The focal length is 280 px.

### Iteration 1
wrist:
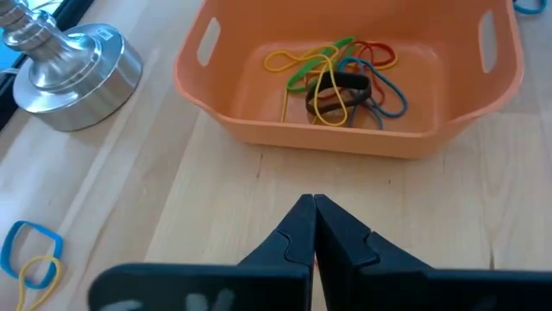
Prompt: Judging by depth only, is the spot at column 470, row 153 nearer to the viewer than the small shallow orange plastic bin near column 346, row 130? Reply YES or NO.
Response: NO


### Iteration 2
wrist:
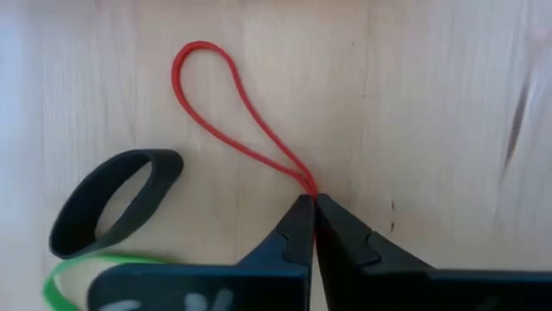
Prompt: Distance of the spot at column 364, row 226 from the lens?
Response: 8 centimeters


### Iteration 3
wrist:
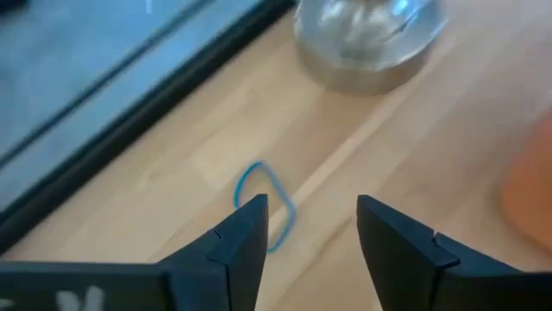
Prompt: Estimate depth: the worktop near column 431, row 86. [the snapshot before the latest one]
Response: 9 centimeters

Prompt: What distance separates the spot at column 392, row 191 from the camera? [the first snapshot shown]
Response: 20 centimeters

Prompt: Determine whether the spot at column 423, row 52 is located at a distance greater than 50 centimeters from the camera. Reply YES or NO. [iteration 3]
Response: NO

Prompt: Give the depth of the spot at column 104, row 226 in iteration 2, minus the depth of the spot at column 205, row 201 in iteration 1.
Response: -11 centimeters

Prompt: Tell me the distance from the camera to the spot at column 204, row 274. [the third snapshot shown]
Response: 5 centimeters

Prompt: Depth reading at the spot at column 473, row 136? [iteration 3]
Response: 22 centimeters

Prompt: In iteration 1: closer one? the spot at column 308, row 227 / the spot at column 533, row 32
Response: The spot at column 308, row 227

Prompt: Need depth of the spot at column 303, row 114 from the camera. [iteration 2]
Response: 10 centimeters

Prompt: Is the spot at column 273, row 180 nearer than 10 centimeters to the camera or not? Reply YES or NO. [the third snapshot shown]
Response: NO

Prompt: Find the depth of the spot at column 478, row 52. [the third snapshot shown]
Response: 25 centimeters

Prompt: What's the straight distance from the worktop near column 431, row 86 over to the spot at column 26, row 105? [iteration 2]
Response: 16 centimeters

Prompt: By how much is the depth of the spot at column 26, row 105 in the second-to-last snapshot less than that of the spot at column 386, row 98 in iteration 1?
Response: 12 centimeters

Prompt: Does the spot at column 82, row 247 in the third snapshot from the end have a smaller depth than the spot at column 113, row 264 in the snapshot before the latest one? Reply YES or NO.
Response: NO

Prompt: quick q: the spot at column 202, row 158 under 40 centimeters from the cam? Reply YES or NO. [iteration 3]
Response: YES

